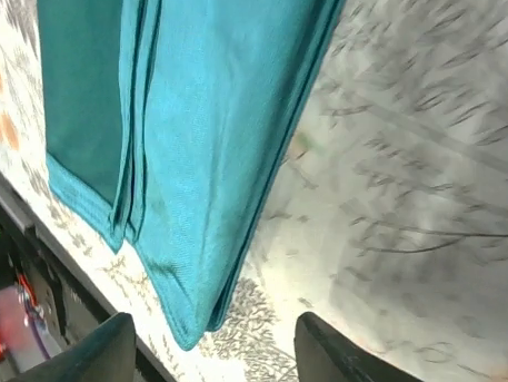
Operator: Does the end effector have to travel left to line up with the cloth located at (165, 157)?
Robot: Yes
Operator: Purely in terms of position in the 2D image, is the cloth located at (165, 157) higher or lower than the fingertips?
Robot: Higher
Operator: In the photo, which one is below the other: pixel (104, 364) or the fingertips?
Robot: Pixel (104, 364)
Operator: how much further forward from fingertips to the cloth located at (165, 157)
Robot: Around 2.8 inches
